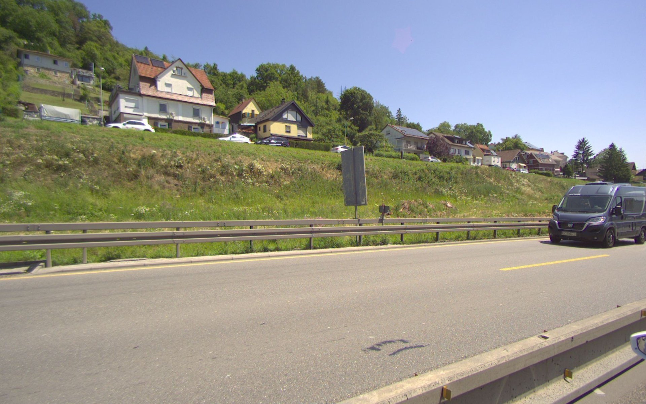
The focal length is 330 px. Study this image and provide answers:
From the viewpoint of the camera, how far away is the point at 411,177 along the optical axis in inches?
1653

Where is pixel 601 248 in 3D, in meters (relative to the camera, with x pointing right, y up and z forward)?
(9.74, -1.51, 11.69)

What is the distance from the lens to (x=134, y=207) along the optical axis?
17415mm

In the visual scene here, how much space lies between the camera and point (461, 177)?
45458 mm

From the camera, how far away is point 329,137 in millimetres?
67441

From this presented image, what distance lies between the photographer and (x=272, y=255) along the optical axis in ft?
29.2

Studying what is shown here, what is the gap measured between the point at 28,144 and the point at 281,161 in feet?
62.0

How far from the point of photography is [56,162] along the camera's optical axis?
63.9ft

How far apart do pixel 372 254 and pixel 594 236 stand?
10188 millimetres

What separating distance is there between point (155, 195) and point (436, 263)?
19.0m

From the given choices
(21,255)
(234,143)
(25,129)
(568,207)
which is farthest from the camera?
(234,143)

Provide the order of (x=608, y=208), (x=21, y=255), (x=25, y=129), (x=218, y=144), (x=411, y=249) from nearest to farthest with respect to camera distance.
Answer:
(x=21, y=255) → (x=411, y=249) → (x=608, y=208) → (x=25, y=129) → (x=218, y=144)

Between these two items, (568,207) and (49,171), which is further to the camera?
(49,171)

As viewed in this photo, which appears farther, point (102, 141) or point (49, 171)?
point (102, 141)

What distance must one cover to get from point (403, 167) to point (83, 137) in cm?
3257

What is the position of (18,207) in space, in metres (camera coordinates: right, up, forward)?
(-14.12, -0.14, 15.21)

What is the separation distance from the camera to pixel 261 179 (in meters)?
28.3

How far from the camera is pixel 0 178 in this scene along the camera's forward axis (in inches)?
684

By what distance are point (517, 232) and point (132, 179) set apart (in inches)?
910

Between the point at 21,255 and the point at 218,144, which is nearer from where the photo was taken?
the point at 21,255

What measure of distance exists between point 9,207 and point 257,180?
1608 cm

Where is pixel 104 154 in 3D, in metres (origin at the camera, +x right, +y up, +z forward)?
(-14.76, 3.24, 22.14)

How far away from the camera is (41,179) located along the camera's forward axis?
18.1 m
